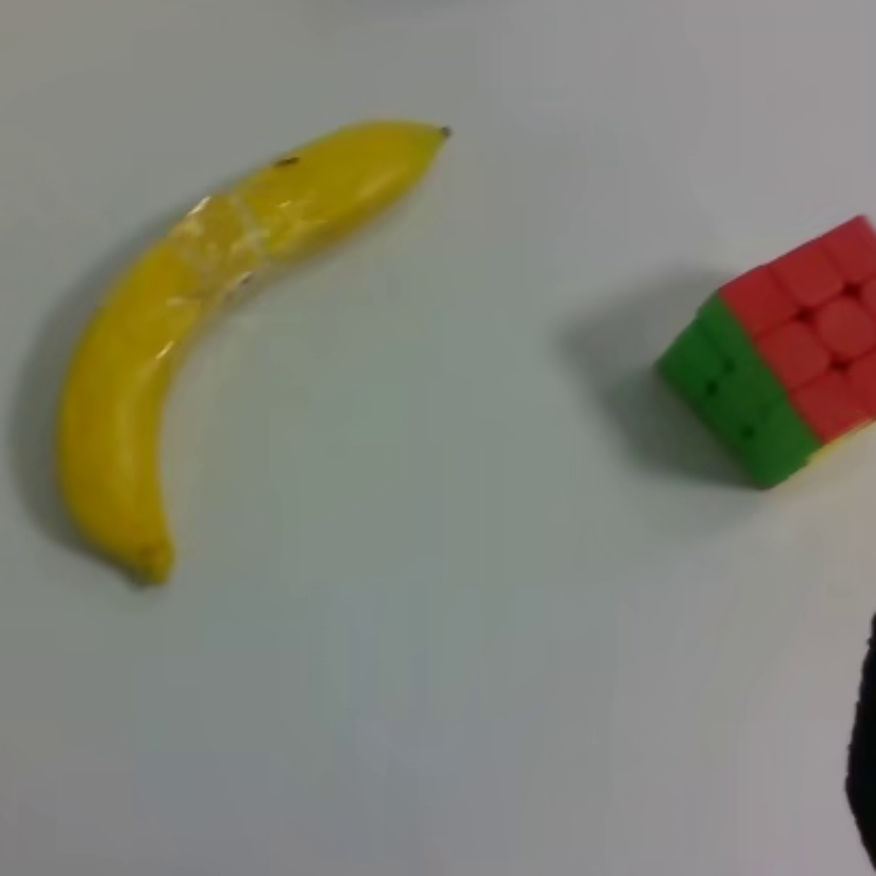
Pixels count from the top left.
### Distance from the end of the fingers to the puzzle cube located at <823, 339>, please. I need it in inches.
12.3 in.

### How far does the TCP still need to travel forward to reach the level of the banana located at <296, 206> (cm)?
31.3 cm.

